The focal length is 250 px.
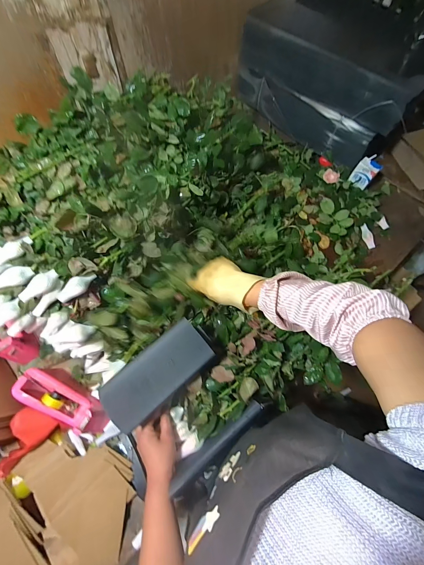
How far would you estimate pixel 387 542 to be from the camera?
169 mm

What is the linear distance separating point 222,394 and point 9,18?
902 millimetres

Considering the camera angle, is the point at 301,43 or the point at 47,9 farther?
the point at 301,43

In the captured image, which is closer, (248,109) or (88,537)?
(88,537)

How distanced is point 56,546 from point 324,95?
1.386 meters

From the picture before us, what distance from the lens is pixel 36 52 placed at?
0.573m

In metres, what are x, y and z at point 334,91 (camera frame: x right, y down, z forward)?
(0.383, -0.597, 0.792)

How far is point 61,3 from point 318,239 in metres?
0.871

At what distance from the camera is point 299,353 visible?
60.7 cm

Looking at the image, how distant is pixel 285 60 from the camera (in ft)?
2.778

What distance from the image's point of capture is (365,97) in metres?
0.744

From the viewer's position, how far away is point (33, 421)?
53.6 centimetres

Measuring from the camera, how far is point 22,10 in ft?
1.724

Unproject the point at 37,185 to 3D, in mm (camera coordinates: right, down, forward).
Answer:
(-371, -207, 540)

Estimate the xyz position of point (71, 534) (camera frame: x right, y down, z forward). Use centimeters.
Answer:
(-27.8, 50.1, 50.4)

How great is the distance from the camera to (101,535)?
518mm

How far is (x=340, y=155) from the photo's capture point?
91.5 centimetres

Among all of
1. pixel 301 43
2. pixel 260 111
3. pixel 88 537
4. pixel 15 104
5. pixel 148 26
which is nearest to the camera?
pixel 88 537

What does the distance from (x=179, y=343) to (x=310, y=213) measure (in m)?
0.650

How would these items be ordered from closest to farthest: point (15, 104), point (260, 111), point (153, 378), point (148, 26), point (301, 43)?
point (153, 378)
point (15, 104)
point (148, 26)
point (301, 43)
point (260, 111)

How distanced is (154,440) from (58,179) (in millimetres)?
585

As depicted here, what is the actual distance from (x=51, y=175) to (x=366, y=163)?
3.031 ft

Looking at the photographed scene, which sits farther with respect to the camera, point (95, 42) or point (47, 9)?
point (95, 42)
